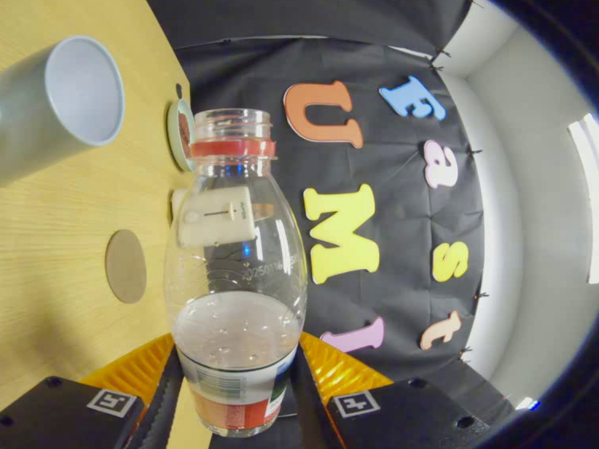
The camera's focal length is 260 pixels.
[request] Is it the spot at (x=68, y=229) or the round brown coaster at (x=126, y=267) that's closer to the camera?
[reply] spot at (x=68, y=229)
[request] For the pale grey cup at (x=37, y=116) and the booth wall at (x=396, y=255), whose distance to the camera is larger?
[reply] booth wall
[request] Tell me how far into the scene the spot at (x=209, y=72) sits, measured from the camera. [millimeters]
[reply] 804
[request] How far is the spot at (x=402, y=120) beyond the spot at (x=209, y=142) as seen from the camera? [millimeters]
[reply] 988
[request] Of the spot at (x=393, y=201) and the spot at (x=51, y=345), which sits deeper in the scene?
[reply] spot at (x=393, y=201)
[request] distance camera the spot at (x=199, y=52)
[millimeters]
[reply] 794
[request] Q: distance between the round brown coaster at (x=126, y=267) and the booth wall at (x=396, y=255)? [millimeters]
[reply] 973
